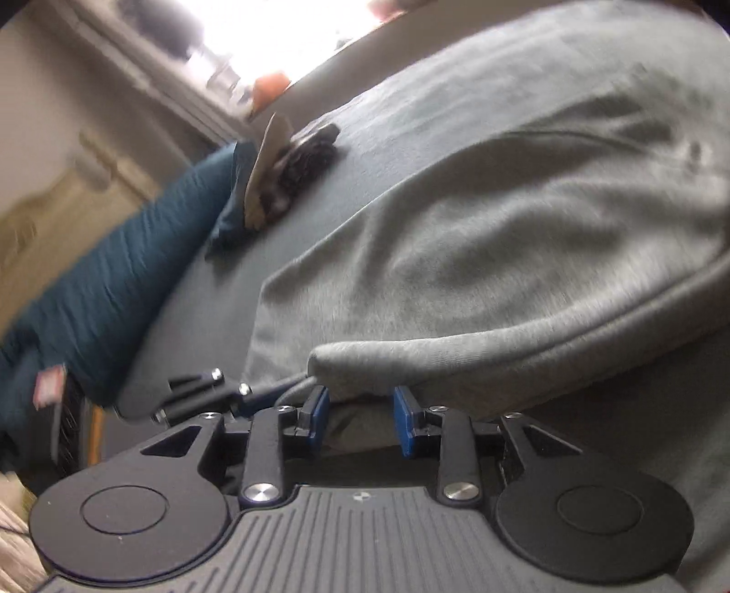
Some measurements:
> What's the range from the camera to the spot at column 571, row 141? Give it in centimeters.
Approximately 19.1 cm.
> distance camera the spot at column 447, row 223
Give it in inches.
Approximately 9.2 in.
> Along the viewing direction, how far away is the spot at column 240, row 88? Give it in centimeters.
Approximately 169.4 cm.
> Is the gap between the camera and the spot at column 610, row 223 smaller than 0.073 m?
No.
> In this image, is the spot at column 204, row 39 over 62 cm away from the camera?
Yes.
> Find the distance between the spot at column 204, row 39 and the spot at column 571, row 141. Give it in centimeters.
Approximately 244.7 cm.
